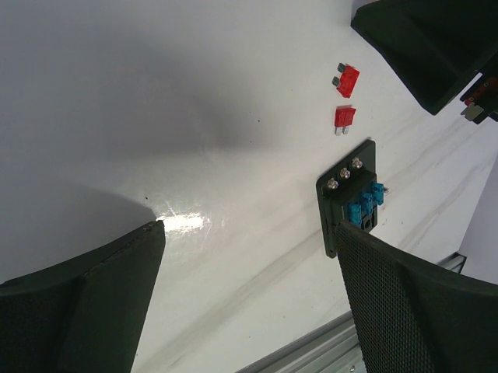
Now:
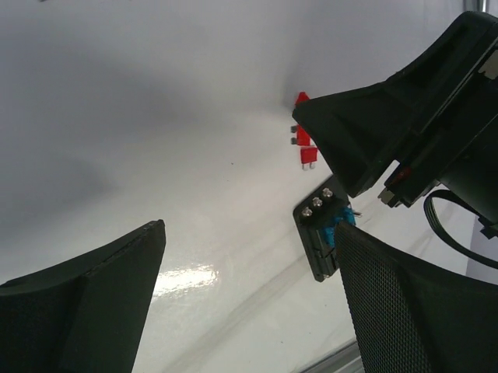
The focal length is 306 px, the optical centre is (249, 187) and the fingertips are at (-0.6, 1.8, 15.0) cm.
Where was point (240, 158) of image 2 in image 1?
[269, 115]
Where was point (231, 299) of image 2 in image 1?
[239, 276]
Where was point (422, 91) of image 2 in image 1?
out of view
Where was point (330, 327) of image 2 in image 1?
[332, 301]
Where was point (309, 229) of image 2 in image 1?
[332, 203]
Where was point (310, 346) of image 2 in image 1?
[310, 320]
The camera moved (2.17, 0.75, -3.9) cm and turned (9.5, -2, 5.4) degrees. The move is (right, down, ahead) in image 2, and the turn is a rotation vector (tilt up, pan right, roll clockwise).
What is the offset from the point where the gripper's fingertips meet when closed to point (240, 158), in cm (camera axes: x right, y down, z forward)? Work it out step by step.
In image 1: (269, 115)
Lens distortion: small
With the camera's turn undone = (269, 115) rotated by (-9.5, 2, -5.4) degrees = (275, 165)
Disparity in x = 275 − 240 = 35 px
Pixels from centre = 275 − 249 = 26 px
Depth = (focal length × move right − pixels from centre × move ahead) ÷ disparity = (306 × 2.17 − 26 × (-3.9)) ÷ 35 = (664.02 − (-101.4)) ÷ 35 = 765.42 ÷ 35 = 21.9 cm
Right of the camera = (x − centre x) × depth ÷ focal length = (240 − 249) × 21.9 ÷ 306 = -0.6 cm
Down from the camera = (y − centre y) × depth ÷ focal length = (158 − 187) × 21.9 ÷ 306 = -2.1 cm
From the fingertips = (right, down, depth) − fingertips = (-0.6, -2.1, 21.9) − (-0.6, 1.8, 15.0) = (0.0, -3.9, 6.9) cm
Between the fingers? no
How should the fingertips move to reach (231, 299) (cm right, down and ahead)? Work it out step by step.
In image 1: (239, 276)
Lens distortion: small
With the camera's turn undone = (239, 276) rotated by (-9.5, 2, -5.4) degrees = (261, 334)
Disparity in y = 334 − 299 = 35 px
Pixels from centre = 334 − 187 = 147 px
Depth = (focal length × move down − pixels from centre × move ahead) ÷ disparity = (306 × 0.75 − 147 × (-3.9)) ÷ 35 = (229.5 − (-573.3)) ÷ 35 = 802.8 ÷ 35 = 22.9 cm
Right of the camera = (x − centre x) × depth ÷ focal length = (231 − 249) × 22.9 ÷ 306 = -1.3 cm
Down from the camera = (y − centre y) × depth ÷ focal length = (299 − 187) × 22.9 ÷ 306 = 8.4 cm
From the fingertips = (right, down, depth) − fingertips = (-1.3, 8.4, 22.9) − (-0.6, 1.8, 15.0) = (-0.7, 6.6, 7.9) cm
Between the fingers? no
